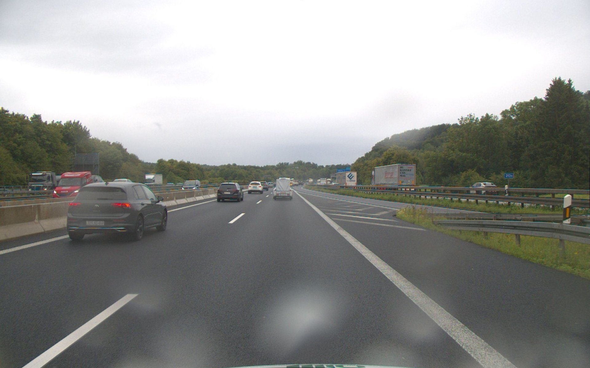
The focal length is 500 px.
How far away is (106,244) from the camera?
456 inches

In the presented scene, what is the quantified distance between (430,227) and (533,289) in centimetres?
1085

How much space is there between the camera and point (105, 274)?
8282 millimetres

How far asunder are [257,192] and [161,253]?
57.2 metres

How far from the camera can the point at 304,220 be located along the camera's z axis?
19933 millimetres

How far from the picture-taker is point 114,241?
1252 cm

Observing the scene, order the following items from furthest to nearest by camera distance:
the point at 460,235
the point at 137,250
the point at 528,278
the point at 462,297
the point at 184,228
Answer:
1. the point at 184,228
2. the point at 460,235
3. the point at 137,250
4. the point at 528,278
5. the point at 462,297

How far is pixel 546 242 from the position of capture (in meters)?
11.2

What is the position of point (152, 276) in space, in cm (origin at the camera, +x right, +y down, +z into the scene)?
(-235, 146, 793)

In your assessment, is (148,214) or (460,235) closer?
(148,214)

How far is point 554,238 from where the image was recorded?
1106 centimetres

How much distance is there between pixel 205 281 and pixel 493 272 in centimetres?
501

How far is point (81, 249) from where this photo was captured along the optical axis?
1113 cm

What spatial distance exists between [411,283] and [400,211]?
56.1 ft

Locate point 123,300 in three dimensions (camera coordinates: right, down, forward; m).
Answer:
(-2.26, 1.46, 6.34)

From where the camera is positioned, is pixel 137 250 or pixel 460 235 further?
pixel 460 235

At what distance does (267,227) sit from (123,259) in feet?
25.2

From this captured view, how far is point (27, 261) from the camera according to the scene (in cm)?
934

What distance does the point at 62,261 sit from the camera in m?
9.51

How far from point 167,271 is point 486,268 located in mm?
5785

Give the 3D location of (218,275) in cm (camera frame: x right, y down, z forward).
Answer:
(-133, 147, 811)

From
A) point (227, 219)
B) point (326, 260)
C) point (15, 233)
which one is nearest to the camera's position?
point (326, 260)

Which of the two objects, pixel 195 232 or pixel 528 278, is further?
pixel 195 232
